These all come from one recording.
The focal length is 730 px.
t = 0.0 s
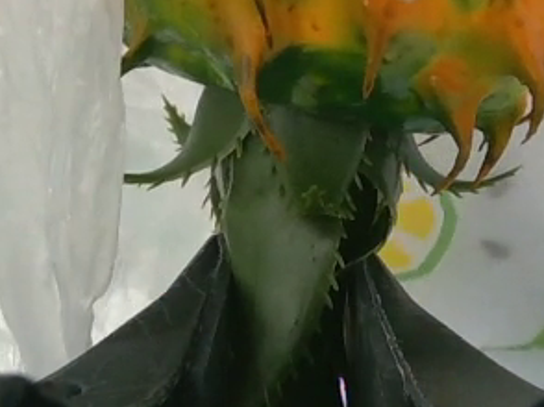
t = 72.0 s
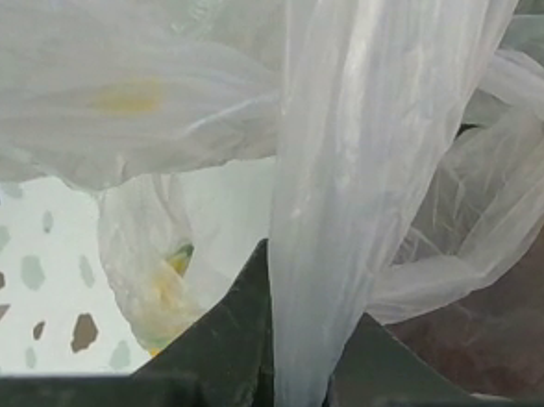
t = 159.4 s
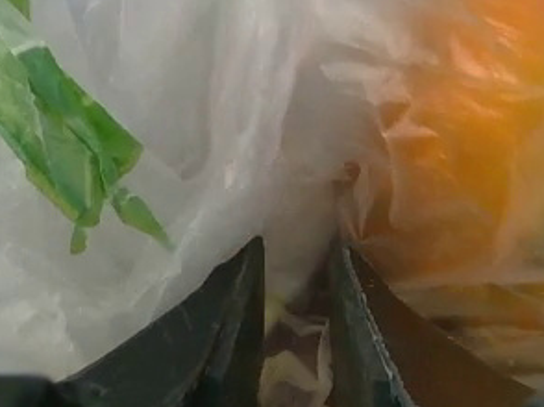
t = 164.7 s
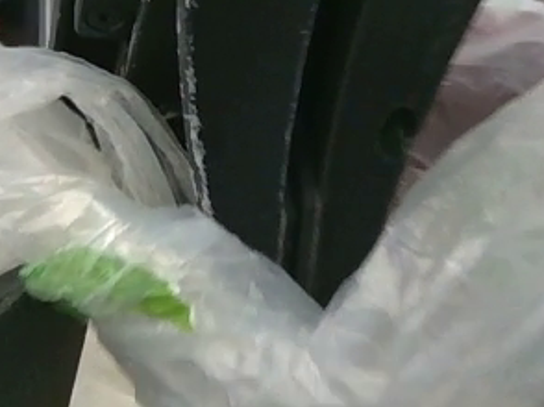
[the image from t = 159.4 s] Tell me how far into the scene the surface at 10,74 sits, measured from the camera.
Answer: 11.7 centimetres.
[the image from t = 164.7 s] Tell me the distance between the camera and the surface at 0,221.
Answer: 12.0 centimetres.
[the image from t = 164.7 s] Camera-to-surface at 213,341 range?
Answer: 11.0 centimetres.
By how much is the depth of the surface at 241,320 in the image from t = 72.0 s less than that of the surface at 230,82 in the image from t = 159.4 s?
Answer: 3.7 centimetres.
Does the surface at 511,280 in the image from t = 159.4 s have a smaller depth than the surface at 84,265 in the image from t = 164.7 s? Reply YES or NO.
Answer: NO.
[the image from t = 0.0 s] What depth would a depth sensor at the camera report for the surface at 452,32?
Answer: 9.5 centimetres.
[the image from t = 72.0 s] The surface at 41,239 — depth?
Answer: 38.8 centimetres.
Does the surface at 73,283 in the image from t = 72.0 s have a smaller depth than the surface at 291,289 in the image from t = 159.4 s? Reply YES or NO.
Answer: NO.
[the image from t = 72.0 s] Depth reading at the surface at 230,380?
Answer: 8.0 centimetres.
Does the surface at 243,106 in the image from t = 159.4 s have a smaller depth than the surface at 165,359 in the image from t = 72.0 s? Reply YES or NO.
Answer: NO.
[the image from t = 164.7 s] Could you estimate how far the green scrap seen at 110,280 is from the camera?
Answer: 11.3 centimetres.
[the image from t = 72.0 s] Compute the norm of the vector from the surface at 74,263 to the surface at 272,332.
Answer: 29.8 centimetres.
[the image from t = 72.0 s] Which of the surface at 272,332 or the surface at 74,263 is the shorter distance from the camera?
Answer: The surface at 272,332.
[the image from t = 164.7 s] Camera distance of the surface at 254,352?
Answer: 10.8 centimetres.
